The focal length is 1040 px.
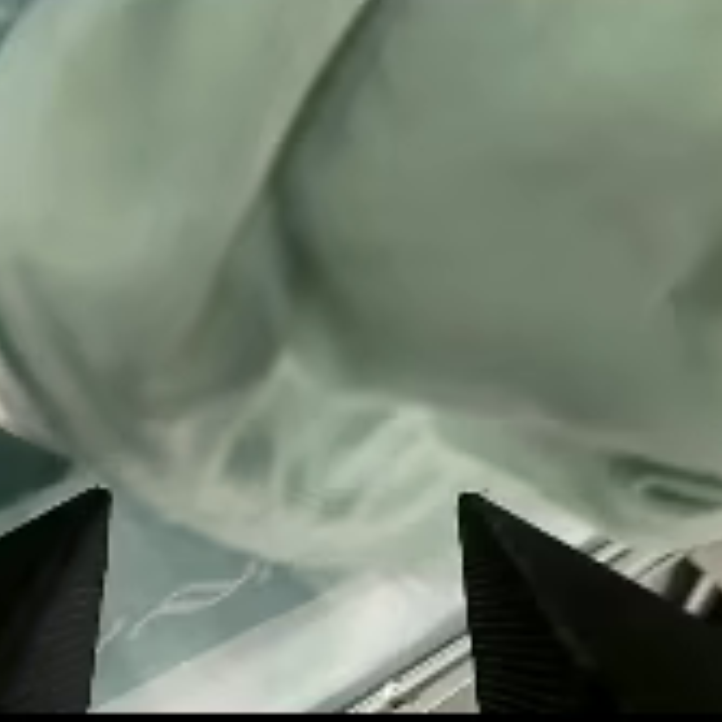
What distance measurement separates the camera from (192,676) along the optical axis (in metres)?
0.22

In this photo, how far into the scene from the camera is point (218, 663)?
0.734ft

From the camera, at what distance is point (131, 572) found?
0.602ft

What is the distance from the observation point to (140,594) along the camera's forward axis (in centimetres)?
19.0

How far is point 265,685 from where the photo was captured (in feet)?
0.80

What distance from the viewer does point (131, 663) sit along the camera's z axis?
19.9 centimetres

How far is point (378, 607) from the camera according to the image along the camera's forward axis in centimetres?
26.8

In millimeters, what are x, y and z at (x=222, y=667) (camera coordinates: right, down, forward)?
(-30, 67, 226)

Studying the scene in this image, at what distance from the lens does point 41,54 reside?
0.390 ft

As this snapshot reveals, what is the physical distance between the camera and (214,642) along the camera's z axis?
8.56 inches

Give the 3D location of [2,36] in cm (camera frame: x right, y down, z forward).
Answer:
(-4.2, -3.8, 12.0)
